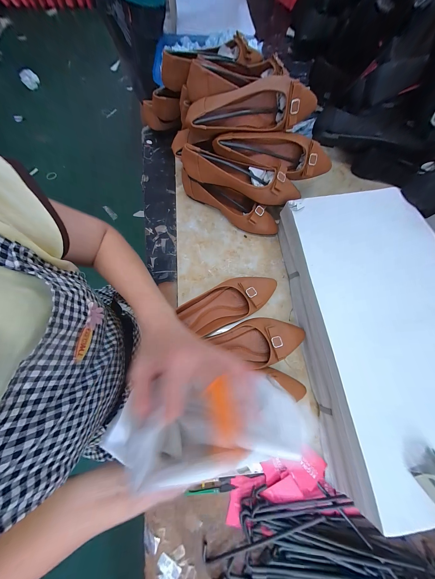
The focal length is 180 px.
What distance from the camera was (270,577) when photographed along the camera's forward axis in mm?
298

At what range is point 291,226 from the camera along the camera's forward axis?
411 mm

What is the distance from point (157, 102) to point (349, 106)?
523 mm

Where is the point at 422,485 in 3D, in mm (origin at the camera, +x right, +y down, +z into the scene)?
(285, 273, 257)

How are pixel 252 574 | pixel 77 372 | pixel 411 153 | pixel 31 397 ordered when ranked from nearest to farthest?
1. pixel 31 397
2. pixel 77 372
3. pixel 252 574
4. pixel 411 153

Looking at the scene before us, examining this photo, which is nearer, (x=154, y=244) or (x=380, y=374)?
(x=380, y=374)

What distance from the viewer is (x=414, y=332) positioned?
35.9 cm

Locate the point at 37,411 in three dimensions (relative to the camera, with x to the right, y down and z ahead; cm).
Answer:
(-16.8, 11.5, 17.3)

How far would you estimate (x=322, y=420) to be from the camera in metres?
0.351

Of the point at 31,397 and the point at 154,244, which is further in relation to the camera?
the point at 154,244

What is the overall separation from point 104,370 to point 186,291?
227 millimetres

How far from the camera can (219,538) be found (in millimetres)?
324

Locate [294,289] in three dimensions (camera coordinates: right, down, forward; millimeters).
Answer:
(174, 0, 419)

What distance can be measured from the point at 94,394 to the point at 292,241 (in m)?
0.444

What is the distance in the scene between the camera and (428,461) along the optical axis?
0.858 ft

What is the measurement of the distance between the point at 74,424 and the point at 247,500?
0.344 metres

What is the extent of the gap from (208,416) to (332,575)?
392 mm

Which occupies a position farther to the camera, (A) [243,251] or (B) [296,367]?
(A) [243,251]

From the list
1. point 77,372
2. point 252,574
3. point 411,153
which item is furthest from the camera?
point 411,153

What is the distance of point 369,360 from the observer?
13.52 inches

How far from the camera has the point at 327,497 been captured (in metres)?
0.329

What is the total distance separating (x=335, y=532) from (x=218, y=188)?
70.8cm

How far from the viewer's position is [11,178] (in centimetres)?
19.2
